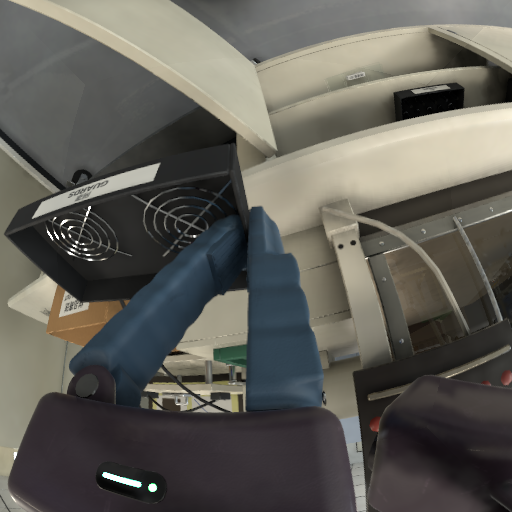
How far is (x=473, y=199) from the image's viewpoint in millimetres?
268

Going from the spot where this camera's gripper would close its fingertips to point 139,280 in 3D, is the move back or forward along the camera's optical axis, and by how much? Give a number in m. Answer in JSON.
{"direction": "forward", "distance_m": 0.041}

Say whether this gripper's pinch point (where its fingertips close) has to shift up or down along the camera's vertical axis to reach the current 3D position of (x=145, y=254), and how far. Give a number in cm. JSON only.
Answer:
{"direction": "down", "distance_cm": 2.0}

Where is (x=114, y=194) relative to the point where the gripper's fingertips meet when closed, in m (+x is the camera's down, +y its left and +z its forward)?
(-0.014, 0.077, -0.068)

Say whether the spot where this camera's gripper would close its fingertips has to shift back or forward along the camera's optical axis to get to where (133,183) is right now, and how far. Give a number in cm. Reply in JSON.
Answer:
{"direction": "back", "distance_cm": 6.6}

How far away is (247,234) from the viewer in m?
0.158

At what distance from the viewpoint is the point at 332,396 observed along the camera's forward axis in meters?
0.374

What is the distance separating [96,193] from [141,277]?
0.403 feet

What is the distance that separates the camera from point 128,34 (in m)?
0.182

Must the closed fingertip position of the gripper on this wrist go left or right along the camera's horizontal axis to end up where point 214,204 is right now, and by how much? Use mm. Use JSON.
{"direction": "left", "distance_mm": 25}

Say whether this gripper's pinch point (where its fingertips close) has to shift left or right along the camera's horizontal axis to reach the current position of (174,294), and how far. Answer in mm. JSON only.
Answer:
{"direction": "left", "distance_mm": 37}

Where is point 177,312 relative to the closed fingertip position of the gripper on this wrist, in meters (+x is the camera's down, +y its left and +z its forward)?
(0.049, 0.037, -0.071)

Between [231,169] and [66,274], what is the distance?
0.213 m

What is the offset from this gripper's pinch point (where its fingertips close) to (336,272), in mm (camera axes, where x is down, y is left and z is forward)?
(42, -107, 123)

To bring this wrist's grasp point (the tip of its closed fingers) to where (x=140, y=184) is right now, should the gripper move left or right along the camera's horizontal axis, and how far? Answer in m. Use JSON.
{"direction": "left", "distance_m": 0.061}

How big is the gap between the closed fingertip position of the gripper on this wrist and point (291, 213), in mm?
158

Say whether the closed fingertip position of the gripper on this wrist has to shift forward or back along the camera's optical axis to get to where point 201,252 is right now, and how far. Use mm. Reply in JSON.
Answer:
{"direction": "back", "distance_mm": 55}

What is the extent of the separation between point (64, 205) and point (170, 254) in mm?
102

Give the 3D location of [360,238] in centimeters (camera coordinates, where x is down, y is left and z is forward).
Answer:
(-2.3, -13.7, 31.2)

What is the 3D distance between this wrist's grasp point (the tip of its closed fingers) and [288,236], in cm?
18.9
